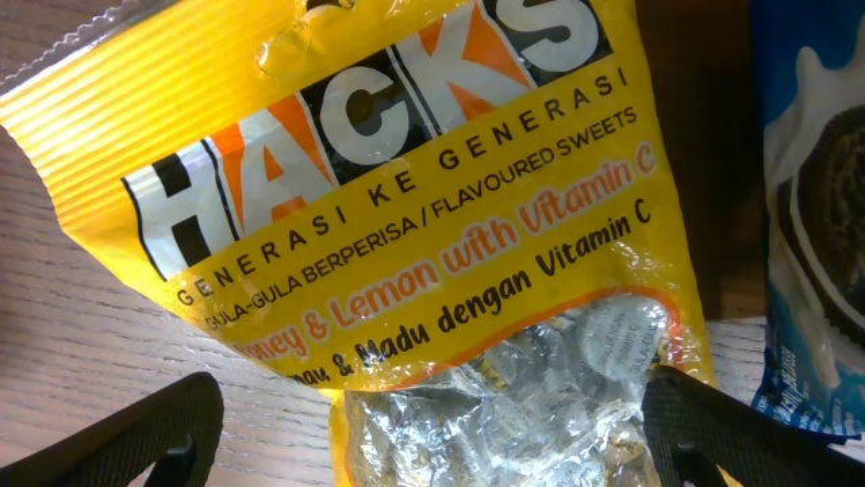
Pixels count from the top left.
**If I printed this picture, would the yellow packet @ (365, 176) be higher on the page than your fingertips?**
yes

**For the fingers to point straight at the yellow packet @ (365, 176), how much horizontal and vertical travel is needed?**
1.1cm left, 5.0cm up

